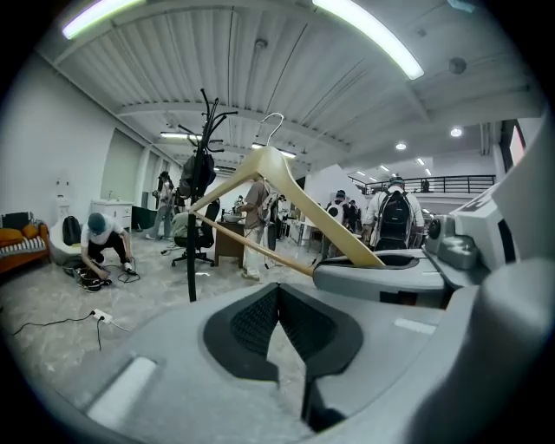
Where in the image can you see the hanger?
(286, 186)

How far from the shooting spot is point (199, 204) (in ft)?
0.918

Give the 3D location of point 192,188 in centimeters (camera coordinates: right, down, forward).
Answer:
(-52.0, -19.7, 71.3)

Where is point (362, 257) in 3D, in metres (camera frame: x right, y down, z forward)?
(0.077, 0.034, 0.105)

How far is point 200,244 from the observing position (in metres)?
1.854

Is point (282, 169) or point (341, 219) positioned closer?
point (282, 169)

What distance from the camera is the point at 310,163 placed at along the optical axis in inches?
174.12

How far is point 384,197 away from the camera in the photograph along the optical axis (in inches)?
45.43

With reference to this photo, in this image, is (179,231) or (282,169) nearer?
(282,169)

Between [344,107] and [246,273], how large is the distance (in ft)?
10.586

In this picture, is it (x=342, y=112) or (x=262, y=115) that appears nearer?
(x=342, y=112)

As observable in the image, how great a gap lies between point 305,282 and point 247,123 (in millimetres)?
3486

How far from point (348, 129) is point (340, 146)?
571 mm

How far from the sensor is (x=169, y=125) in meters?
2.234

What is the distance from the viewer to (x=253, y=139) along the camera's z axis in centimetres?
329.5

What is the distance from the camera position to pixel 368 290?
0.241ft

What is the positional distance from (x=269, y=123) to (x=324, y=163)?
246.0 centimetres

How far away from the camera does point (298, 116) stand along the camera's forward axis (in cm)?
217.1
